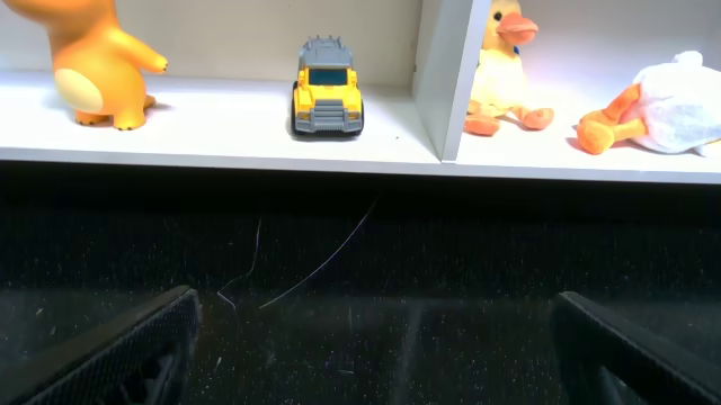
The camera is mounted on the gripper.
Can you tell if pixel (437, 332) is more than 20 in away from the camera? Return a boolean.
false
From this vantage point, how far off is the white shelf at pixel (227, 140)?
approx. 31.0 cm
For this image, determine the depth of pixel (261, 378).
approx. 23.3 cm
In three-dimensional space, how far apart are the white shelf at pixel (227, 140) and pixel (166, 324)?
approx. 25.0 cm
